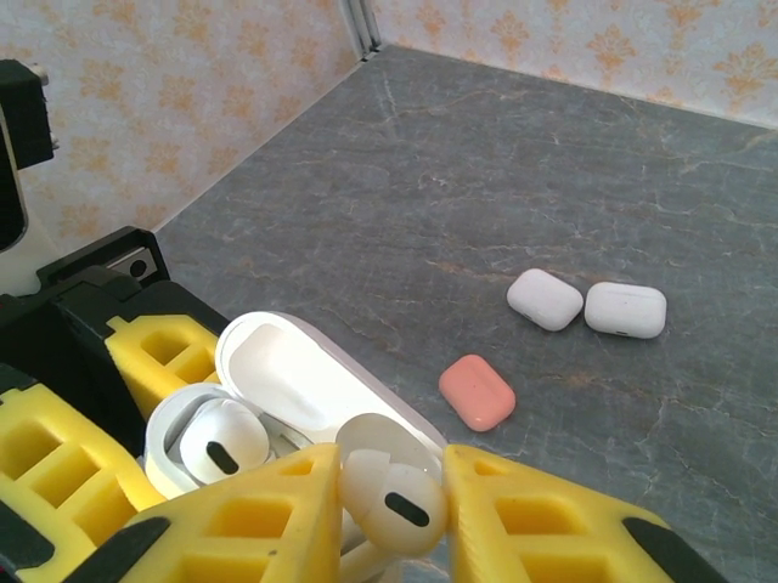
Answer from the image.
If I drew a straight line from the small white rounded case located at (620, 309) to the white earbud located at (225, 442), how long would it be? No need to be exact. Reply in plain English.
I get 361 mm.
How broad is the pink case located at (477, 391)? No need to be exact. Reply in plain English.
58 mm, roughly.
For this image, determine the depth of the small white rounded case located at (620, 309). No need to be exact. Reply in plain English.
It's about 378 mm away.
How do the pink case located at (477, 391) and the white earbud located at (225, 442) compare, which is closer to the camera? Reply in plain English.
The white earbud, I think.
